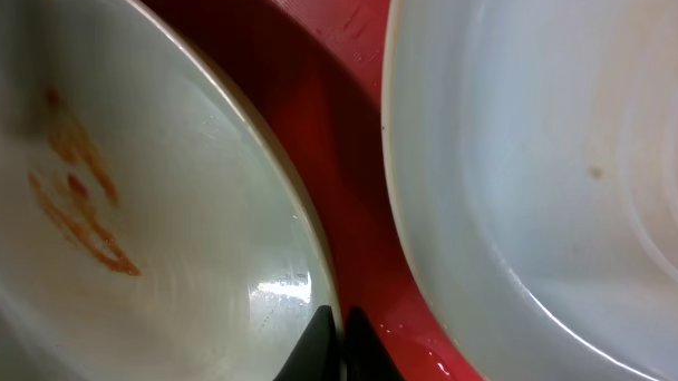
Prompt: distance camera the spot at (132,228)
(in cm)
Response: Approx. 12.1 centimetres.

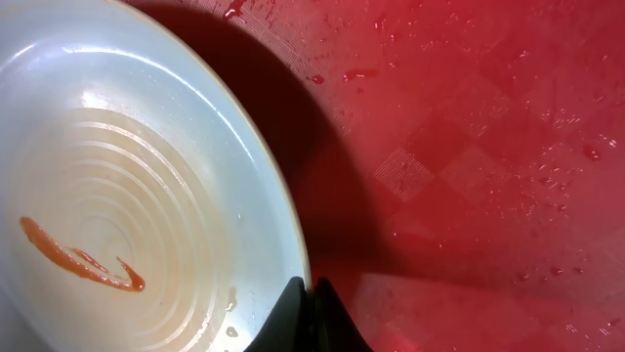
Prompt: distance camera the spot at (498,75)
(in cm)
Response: Approx. 7.6 centimetres.

